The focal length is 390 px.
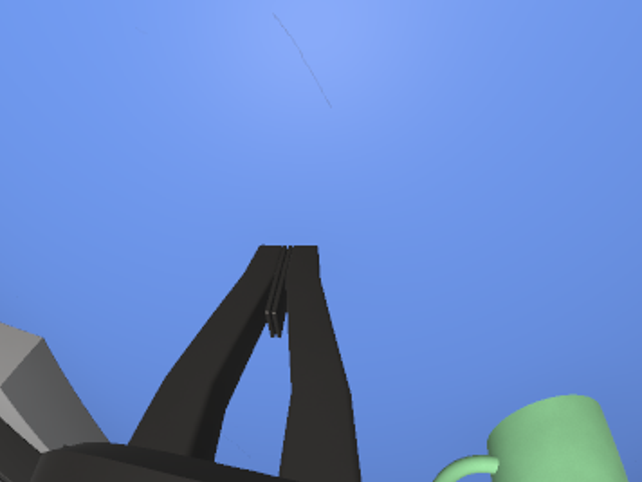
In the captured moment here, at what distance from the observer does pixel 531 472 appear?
13.4 centimetres

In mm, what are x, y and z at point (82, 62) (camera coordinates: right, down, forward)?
(-95, -68, 120)

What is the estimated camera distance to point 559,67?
0.308 feet

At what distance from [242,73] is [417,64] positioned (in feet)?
0.179

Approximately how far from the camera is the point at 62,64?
121 mm

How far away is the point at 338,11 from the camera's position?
0.328ft

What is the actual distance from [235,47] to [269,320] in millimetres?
85

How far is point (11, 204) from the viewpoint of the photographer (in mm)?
163

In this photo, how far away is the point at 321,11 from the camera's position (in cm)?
10.1

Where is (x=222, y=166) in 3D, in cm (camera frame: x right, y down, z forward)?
(-3.5, -2.6, 13.1)

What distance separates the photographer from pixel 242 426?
209mm

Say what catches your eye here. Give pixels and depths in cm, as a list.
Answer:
- block (2, 450): 18.9 cm
- box (15, 380): 18.4 cm

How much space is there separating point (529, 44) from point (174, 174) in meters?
0.129

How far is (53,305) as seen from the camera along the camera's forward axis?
19.4cm
